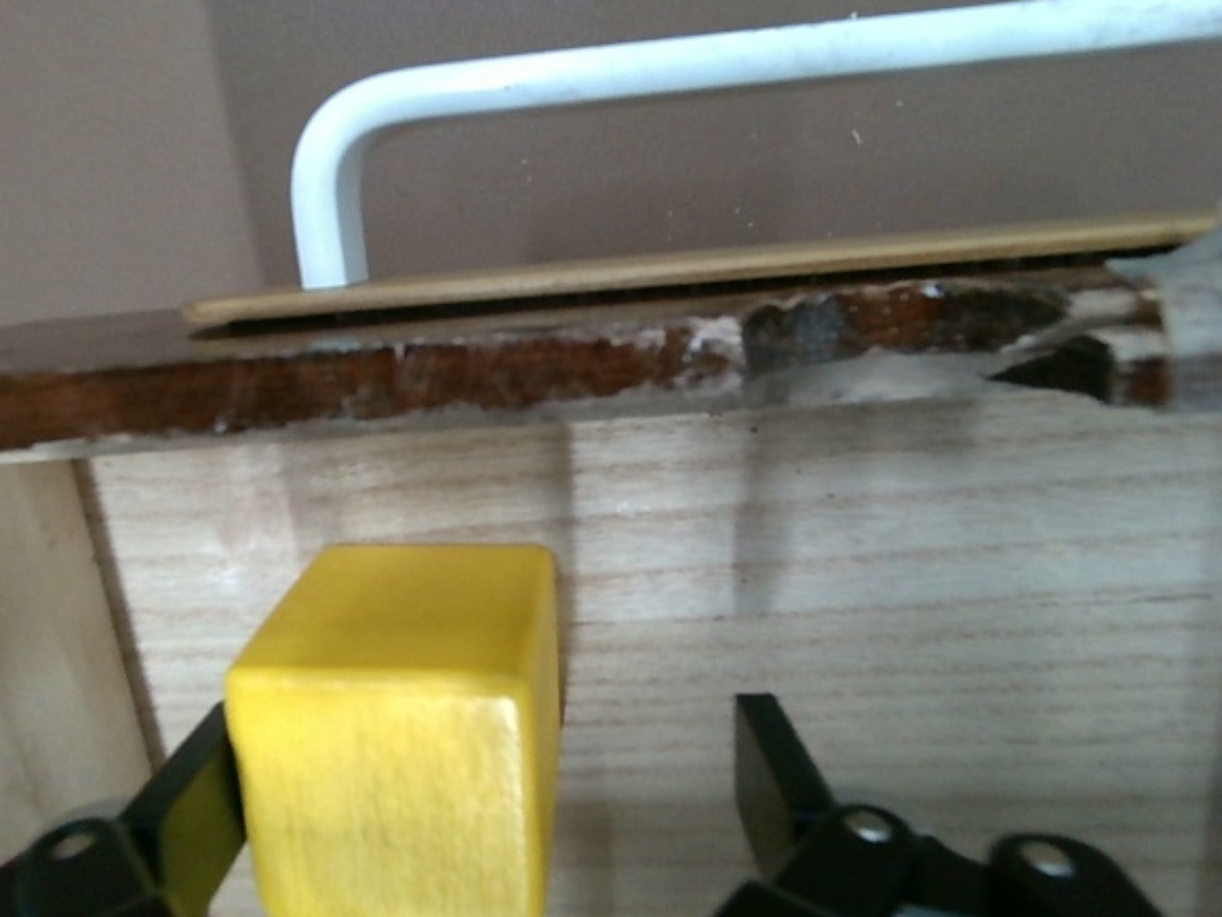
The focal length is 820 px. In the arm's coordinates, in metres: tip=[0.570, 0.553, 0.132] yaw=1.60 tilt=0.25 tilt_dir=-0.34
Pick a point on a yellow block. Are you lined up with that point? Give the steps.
Yellow block: pixel (390, 700)
Going straight down, the gripper lands at: (499, 711)
Error right in the image ≈ -0.009 m
Error up in the image ≈ 0.032 m
Image right, in the arm's axes = (cos(yaw), sin(yaw)) = (cos(1.60), sin(1.60)) = (-0.029, 1.000)
Image up, in the arm's axes = (-sin(yaw), cos(yaw)) = (-1.000, -0.029)
Move = error right × image right + error up × image up = -0.009 × (-0.029, 1.000) + 0.032 × (-1.000, -0.029) = (-0.032, -0.010) m
New position = tip + move = (0.570, 0.553) + (-0.032, -0.010) = (0.538, 0.543) m
Length of the move = √((-0.032)² + (-0.010)²) = 0.034 m
Lined up (within 0.02 m)? 0.034 ≥ 0.02, so no
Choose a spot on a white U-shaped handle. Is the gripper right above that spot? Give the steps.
White U-shaped handle: pixel (1183, 11)
Going straight down, the gripper lands at: (499, 711)
Error right in the image ≈ 0.094 m
Error up in the image ≈ 0.124 m
Image right, in the arm's axes = (cos(yaw), sin(yaw)) = (cos(1.60), sin(1.60)) = (-0.029, 1.000)
Image up, in the arm's axes = (-sin(yaw), cos(yaw)) = (-1.000, -0.029)
Move = error right × image right + error up × image up = 0.094 × (-0.029, 1.000) + 0.124 × (-1.000, -0.029) = (-0.127, 0.090) m
New position = tip + move = (0.570, 0.553) + (-0.127, 0.090) = (0.443, 0.643) m
Length of the move = √((-0.127)² + 0.090²) = 0.156 m
Lined up (within 0.02 m)? 0.156 ≥ 0.02, so no
